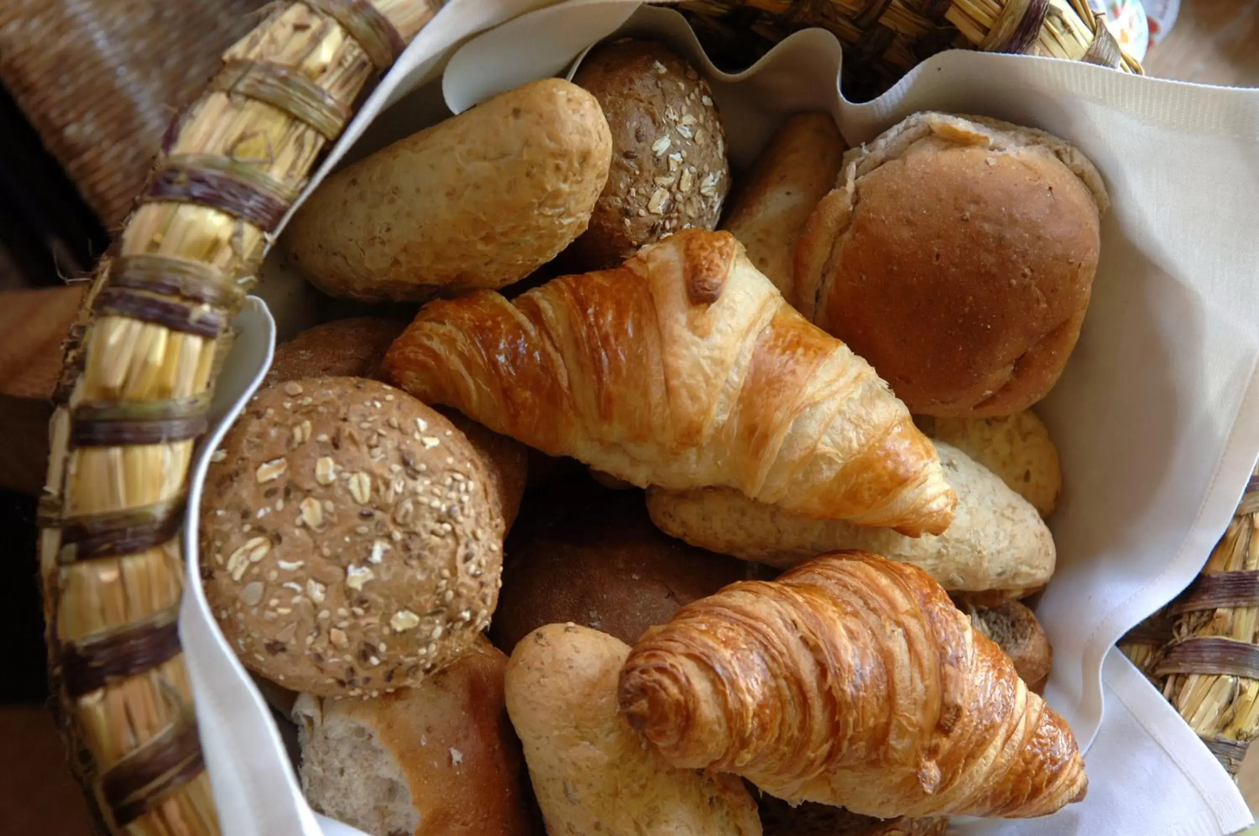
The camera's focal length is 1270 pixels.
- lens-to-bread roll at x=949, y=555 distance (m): 0.373
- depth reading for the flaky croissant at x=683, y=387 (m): 0.338
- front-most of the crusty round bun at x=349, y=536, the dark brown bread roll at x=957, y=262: crusty round bun
